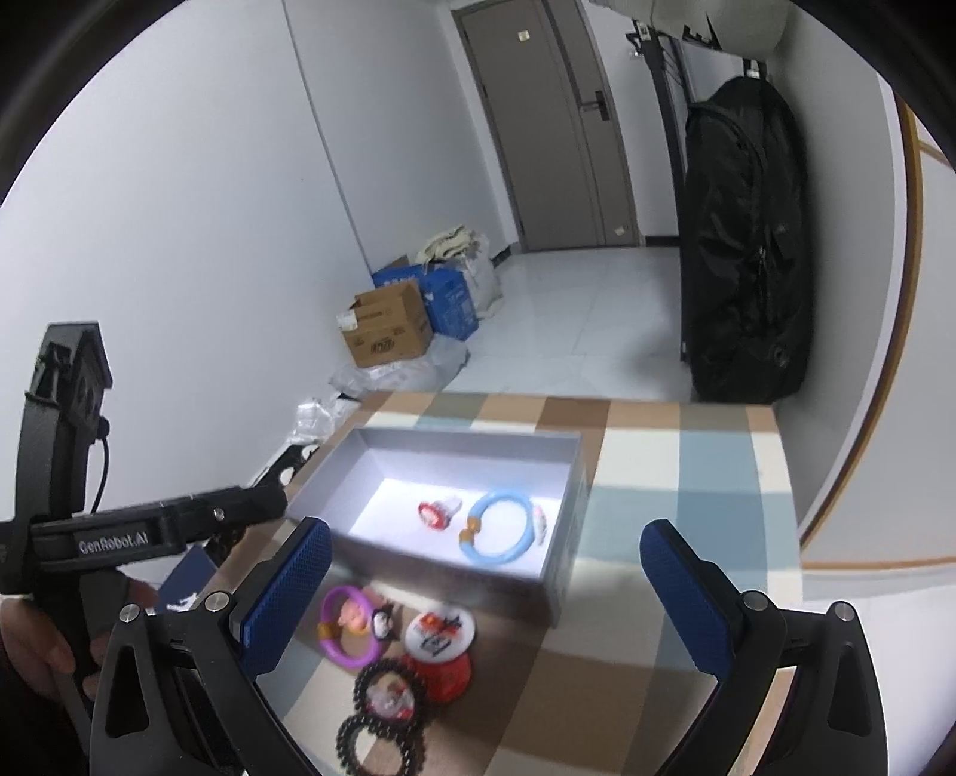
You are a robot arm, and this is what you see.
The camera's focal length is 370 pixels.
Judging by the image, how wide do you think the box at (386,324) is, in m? ~0.289 m
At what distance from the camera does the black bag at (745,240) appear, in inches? ~11.2 in
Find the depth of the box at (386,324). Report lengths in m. ~1.121 m
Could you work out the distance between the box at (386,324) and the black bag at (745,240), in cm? ~103.1 cm
